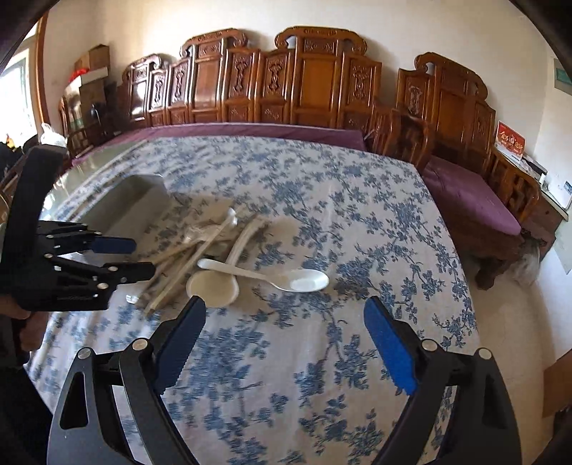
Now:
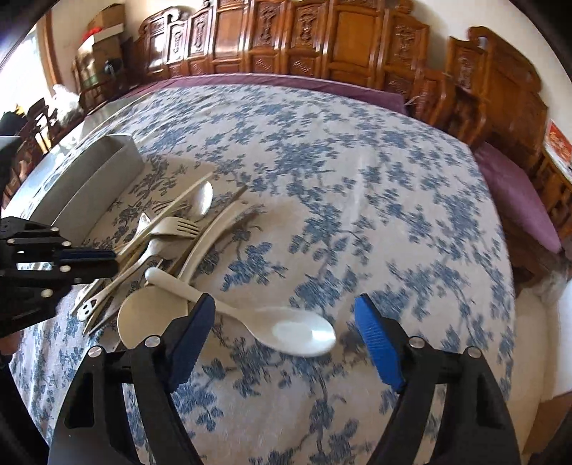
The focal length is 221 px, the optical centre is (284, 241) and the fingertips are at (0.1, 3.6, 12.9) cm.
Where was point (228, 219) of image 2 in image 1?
[251, 230]
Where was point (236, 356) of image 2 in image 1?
[272, 304]
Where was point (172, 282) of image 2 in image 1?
[223, 266]
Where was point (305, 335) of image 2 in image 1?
[311, 284]
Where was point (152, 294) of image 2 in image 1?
[208, 274]
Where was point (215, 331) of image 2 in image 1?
[255, 293]
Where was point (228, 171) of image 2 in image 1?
[241, 202]
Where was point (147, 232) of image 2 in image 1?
[194, 241]
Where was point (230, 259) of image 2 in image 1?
[257, 253]
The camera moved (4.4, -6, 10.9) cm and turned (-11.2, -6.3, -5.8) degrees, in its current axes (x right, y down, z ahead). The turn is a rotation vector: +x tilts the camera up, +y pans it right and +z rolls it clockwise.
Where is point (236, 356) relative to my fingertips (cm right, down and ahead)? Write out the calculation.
In image 1: (272, 304)
Lens distortion: too large to triangulate
Estimated depth ≈ 14.1 cm
Right of the camera ≈ -3.4 cm
Down from the camera ≈ 8.2 cm
Offset = (right, down, depth) − fingertips = (-3.4, 8.2, 14.1) − (0.1, 3.6, 12.9) = (-3.5, 4.6, 1.2) cm
Between the fingers? no
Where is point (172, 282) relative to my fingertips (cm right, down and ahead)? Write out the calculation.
In image 1: (223, 266)
Lens distortion: too large to triangulate
Estimated depth ≈ 15.7 cm
Right of the camera ≈ -8.9 cm
Down from the camera ≈ 3.2 cm
Offset = (right, down, depth) − fingertips = (-8.9, 3.2, 15.7) − (0.1, 3.6, 12.9) = (-9.0, -0.4, 2.8) cm
Between the fingers? no
